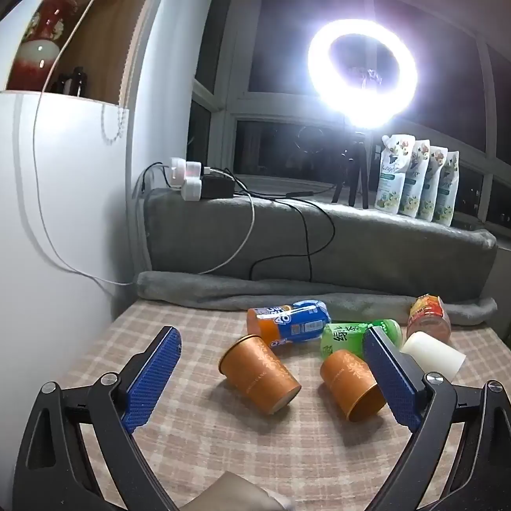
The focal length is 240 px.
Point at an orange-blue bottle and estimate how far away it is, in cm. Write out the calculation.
Position in the image: (290, 321)
Endpoints: (286, 305), (292, 342)
Apparent size = sqrt((292 - 286)**2 + (342 - 305)**2) = 37 px
Physical size ~ 5.7 cm
Depth = focal length * physical size / apparent size = 240 * 5.7 / 37 = 37.0 cm
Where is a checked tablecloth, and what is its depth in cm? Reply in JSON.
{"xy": [236, 452], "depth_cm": 19.2}
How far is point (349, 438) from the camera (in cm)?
21.4
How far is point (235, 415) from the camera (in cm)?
24.0
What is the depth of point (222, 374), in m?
0.30
